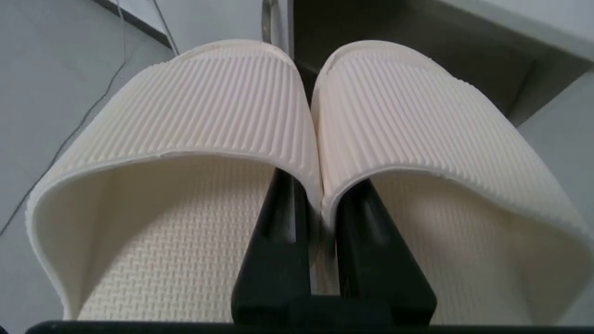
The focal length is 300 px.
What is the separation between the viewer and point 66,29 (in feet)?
4.799

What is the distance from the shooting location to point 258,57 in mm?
159

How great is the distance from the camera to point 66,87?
4.328 ft

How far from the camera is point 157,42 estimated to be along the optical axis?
44.33 inches

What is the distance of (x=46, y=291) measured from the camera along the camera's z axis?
0.976 meters

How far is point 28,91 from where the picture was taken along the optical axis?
1328 millimetres

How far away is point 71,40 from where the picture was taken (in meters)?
1.431

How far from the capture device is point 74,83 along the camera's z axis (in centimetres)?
132.4

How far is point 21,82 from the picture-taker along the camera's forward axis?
1353 mm
